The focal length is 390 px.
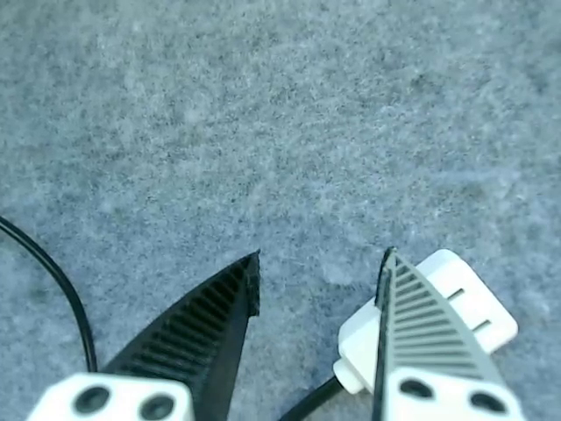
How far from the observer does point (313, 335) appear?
145mm

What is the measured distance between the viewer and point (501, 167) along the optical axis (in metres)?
0.14

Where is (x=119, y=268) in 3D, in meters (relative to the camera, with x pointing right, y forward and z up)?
(-0.062, 0.154, -0.022)

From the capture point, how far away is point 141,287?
15.3 centimetres

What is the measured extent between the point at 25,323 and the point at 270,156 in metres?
0.12

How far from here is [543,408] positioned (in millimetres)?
134

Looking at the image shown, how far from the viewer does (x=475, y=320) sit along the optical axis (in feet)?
0.39

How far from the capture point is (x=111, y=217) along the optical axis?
0.15 m

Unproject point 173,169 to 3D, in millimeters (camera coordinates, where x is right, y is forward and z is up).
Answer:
(-40, 151, 16)

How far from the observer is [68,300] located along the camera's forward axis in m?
0.15

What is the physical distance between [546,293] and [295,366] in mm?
90

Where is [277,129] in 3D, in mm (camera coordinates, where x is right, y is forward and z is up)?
(-1, 146, 30)

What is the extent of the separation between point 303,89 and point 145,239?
0.270 ft

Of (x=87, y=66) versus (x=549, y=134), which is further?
(x=87, y=66)

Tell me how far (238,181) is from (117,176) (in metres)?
0.05

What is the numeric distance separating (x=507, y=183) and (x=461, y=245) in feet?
0.08

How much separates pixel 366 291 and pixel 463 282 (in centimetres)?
3.4

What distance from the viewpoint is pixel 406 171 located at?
140mm

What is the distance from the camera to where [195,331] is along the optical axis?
94mm
